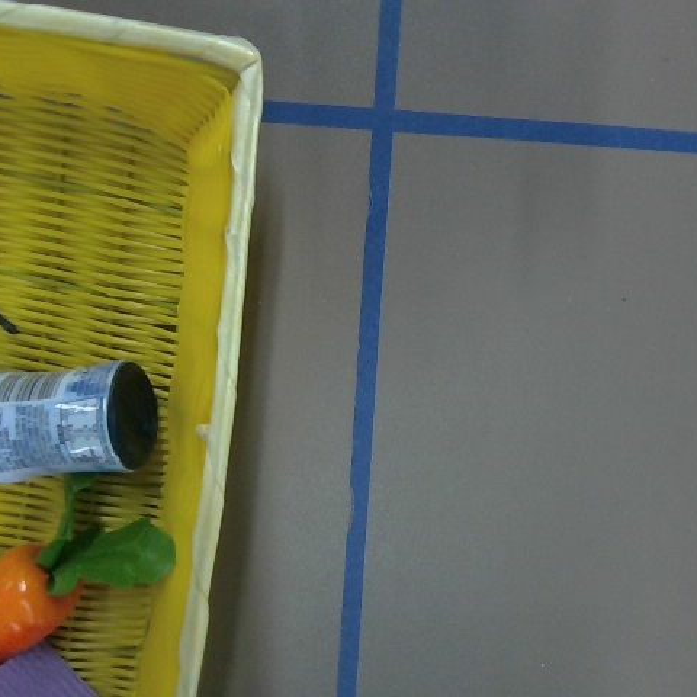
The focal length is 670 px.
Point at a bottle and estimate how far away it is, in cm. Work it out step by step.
Location: (6, 427)
Edges: (40, 372), (50, 473)
Span in pixels = √((50 - 40)² + (473 - 372)²) = 101 px
Real span ≈ 4.3 cm
Distance = focal length · real span / span in pixels = 670 · 4.3 / 101 = 28.5 cm
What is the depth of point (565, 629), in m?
0.350
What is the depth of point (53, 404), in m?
0.274
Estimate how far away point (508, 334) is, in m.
0.333
